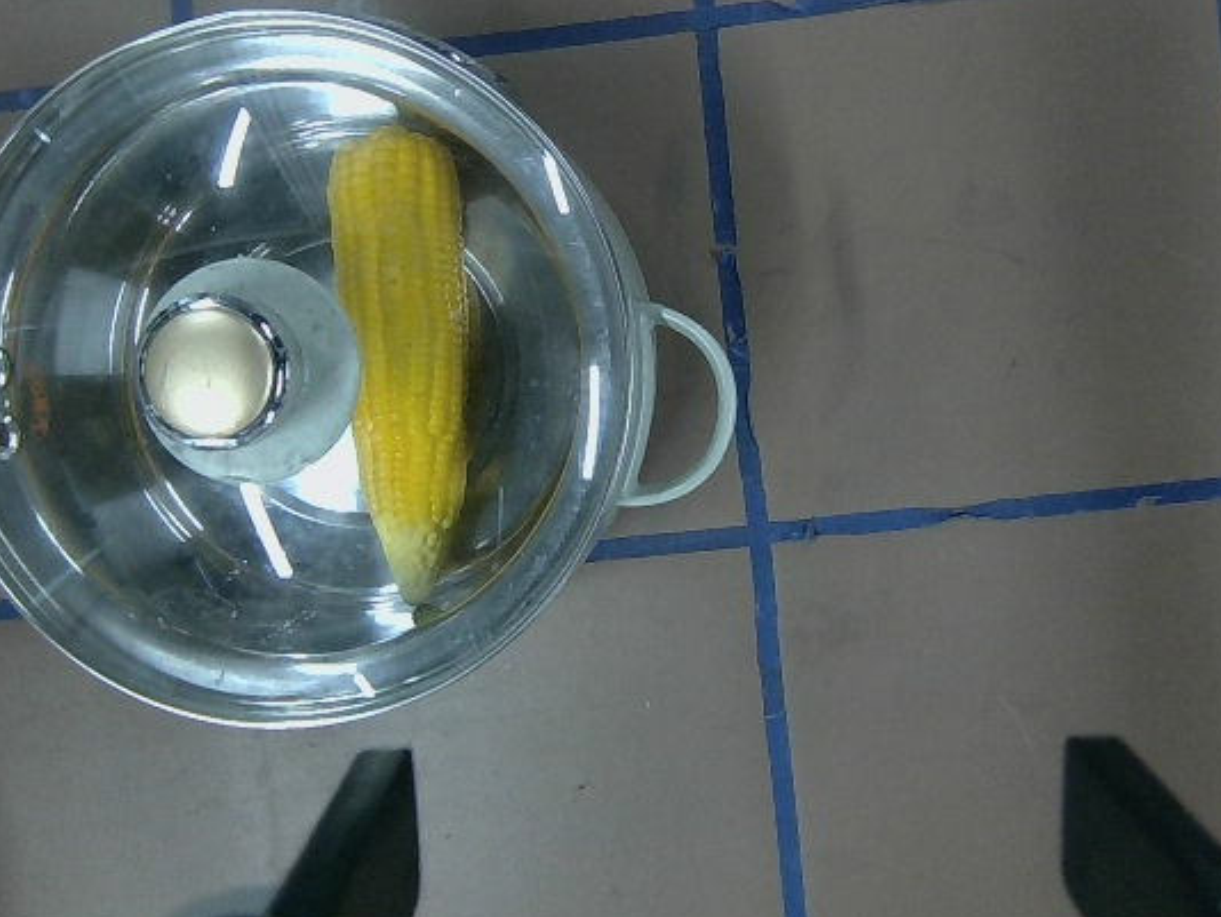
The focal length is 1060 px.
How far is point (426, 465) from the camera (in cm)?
39.8
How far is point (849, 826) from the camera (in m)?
0.487
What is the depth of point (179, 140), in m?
0.380
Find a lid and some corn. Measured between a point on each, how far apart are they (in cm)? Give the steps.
Lid: at (200, 563), depth ≈ 41.2 cm
Corn: at (392, 181), depth ≈ 38.7 cm
Gap in the image plane ≈ 16.5 cm
Depth gap = 41.2 - 38.7 = 2.5 cm
Total distance = √(gap in the image plane² + depth gap²) = √(16.5² + 2.5²) = 16.7 cm
